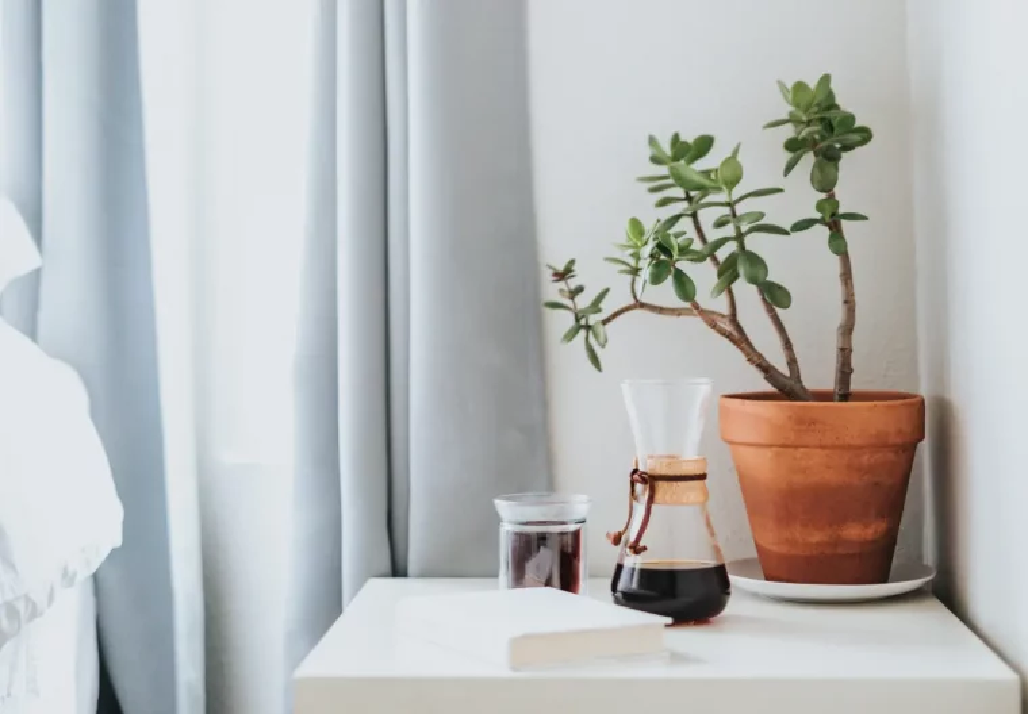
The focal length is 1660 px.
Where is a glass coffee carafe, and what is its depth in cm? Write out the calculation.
Location: (670, 509)
Endpoints: (664, 382), (675, 622)
Apparent span = sqrt((675 - 664)^2 + (622 - 382)^2) = 240 px
True span: about 20.8 cm
Depth = focal length * true span / apparent span = 1660 * 20.8 / 240 = 143.9 cm
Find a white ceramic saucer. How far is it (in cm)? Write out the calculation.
Location: (828, 594)
Endpoints: (733, 583), (928, 580)
Apparent span = sqrt((928 - 733)^2 + (583 - 580)^2) = 195 px
True span: about 17.5 cm
Depth = focal length * true span / apparent span = 1660 * 17.5 / 195 = 149.0 cm
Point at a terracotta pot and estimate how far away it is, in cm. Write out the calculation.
Location: (824, 480)
Endpoints: (805, 402), (846, 580)
Apparent span = sqrt((846 - 805)^2 + (580 - 402)^2) = 183 px
True span: about 16.5 cm
Depth = focal length * true span / apparent span = 1660 * 16.5 / 183 = 149.7 cm
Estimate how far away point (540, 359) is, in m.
1.685
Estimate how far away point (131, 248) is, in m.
1.770
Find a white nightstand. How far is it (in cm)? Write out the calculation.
Location: (695, 665)
Endpoints: (300, 665), (1004, 665)
Apparent span = 1004 - 300 = 704 px
True span: about 55.0 cm
Depth = focal length * true span / apparent span = 1660 * 55.0 / 704 = 129.7 cm
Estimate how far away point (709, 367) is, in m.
1.686
